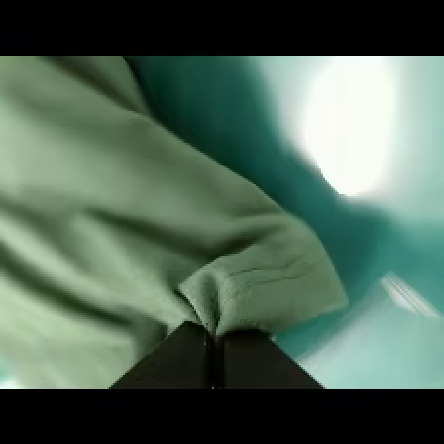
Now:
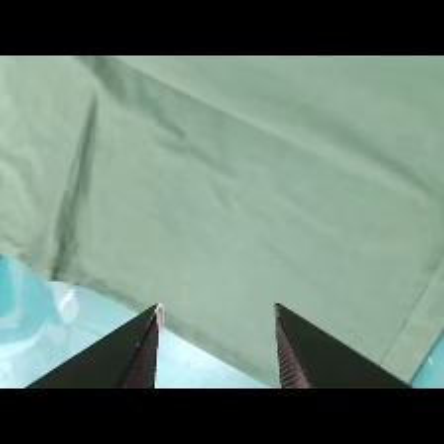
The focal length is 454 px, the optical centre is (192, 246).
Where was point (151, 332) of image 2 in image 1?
on the gripper
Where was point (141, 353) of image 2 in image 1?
on the gripper
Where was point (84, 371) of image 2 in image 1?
on the gripper
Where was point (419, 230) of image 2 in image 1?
out of view
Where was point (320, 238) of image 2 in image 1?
out of view
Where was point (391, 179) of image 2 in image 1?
out of view
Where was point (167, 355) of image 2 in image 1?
out of view
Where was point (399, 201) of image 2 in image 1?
out of view
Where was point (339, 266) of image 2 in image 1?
out of view
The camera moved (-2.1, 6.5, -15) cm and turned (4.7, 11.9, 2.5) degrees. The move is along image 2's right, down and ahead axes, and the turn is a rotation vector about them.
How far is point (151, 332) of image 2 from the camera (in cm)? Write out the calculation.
Match in image 1: it moves with the camera, so can't triangulate
Estimated depth ≈ 14.8 cm
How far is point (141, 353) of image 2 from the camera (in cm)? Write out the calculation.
Match in image 1: it moves with the camera, so can't triangulate
Estimated depth ≈ 13.8 cm
